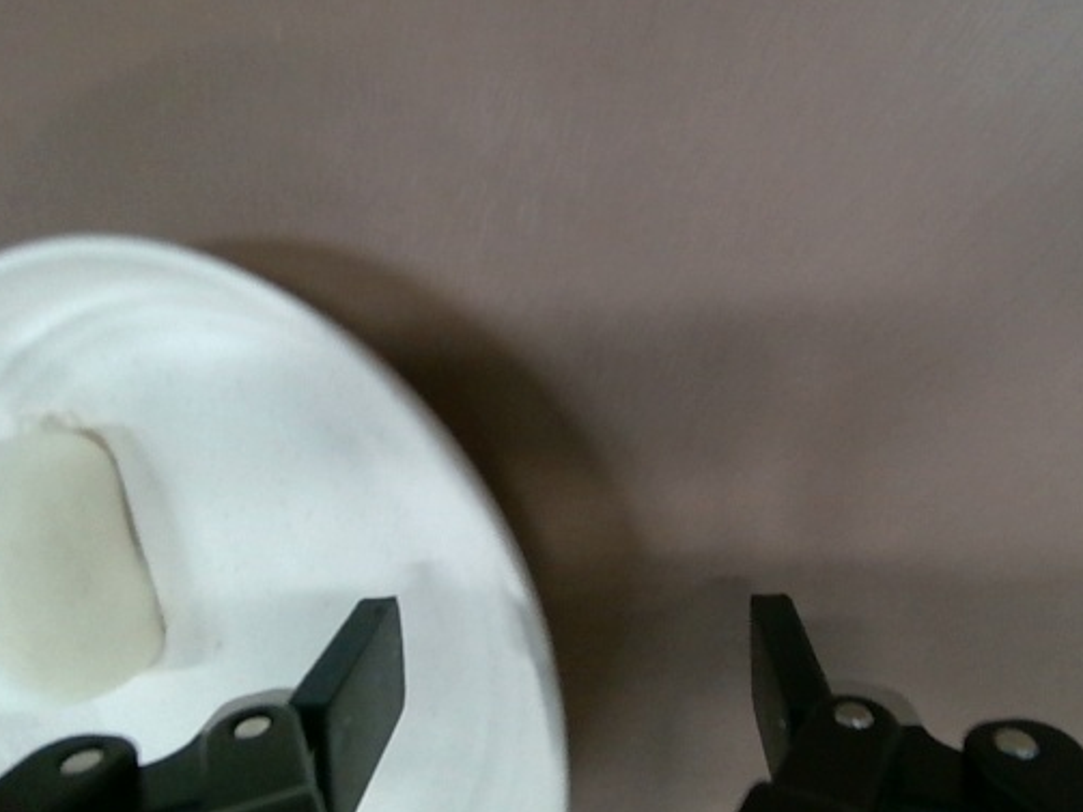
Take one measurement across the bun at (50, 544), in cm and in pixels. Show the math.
True size ≈ 5.9 cm
Edges: (50, 431), (50, 705)
Apparent size = 705 − 431 = 274 px
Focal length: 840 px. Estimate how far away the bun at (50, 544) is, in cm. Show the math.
Distance from the camera = focal length × true size ÷ apparent size = 840 × 5.9 ÷ 274 = 18.1 cm
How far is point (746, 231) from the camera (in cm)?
15.6
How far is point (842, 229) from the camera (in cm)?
15.1
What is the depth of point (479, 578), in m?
0.169
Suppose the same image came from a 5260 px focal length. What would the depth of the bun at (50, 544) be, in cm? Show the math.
Distance from the camera = focal length × true size ÷ apparent size = 5260 × 5.9 ÷ 274 = 113.3 cm
